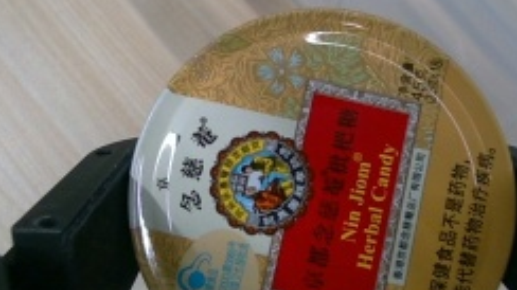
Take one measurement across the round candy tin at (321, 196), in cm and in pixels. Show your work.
True size: about 6.7 cm
Edges: (132, 196), (513, 196)
Size in the image = 513 - 132 = 381 px
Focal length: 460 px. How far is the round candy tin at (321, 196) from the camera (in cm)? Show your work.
Distance = focal length * true size / size in the image = 460 * 6.7 / 381 = 8.1 cm
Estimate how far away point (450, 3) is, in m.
0.226
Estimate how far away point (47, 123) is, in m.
0.204
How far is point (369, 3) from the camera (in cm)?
22.3
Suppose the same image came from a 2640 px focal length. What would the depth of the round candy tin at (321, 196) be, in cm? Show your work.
Distance = focal length * true size / size in the image = 2640 * 6.7 / 381 = 46.4 cm
